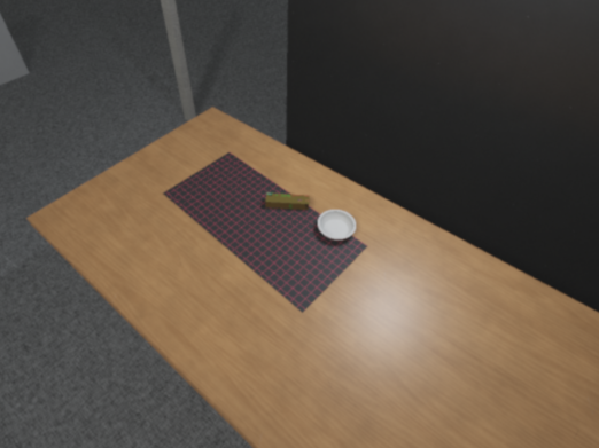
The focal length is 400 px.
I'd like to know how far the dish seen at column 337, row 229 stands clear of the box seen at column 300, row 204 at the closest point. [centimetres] around 3.8 centimeters
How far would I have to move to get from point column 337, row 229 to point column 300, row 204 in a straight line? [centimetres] around 9.9 centimeters
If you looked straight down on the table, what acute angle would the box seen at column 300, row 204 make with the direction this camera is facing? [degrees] around 90°
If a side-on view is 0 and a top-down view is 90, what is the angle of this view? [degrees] around 51°
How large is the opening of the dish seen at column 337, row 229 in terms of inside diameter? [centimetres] around 7.1 centimeters
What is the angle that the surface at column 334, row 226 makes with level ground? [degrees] around 1°
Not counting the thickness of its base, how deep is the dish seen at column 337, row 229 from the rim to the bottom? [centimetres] around 1.6 centimeters
